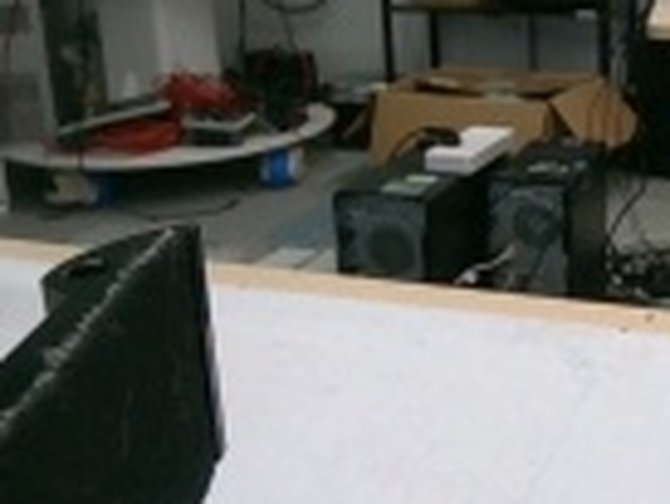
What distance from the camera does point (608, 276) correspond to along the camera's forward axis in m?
2.071

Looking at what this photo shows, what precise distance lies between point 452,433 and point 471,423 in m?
0.011

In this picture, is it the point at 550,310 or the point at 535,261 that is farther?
the point at 535,261

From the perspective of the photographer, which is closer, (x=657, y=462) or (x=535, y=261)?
(x=657, y=462)

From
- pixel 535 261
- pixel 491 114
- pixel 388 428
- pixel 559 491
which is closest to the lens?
pixel 559 491

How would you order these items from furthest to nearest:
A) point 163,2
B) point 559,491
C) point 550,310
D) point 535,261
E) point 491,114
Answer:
point 163,2 → point 491,114 → point 535,261 → point 550,310 → point 559,491

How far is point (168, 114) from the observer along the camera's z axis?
3.142 metres

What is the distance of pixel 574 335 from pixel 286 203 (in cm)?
252.8

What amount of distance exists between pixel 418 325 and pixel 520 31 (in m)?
3.061

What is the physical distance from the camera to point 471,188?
179.7 cm

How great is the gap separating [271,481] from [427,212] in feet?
4.349

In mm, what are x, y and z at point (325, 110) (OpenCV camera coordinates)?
(-17, -442, 3362)

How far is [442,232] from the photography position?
1734mm

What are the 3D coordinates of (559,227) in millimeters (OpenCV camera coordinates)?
(388, -41, 1787)

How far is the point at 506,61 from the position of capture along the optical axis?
3.457 meters

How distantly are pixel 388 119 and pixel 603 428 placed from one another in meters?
2.434

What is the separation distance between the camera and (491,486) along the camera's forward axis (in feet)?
1.183

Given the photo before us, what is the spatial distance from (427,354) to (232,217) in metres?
2.440

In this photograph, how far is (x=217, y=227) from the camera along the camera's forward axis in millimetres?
2800

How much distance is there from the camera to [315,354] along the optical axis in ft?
1.555

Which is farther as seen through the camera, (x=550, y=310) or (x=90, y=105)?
(x=90, y=105)

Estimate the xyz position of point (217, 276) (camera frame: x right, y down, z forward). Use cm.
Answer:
(-5.8, 1.3, 57.9)

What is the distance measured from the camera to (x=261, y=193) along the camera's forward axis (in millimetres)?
3064
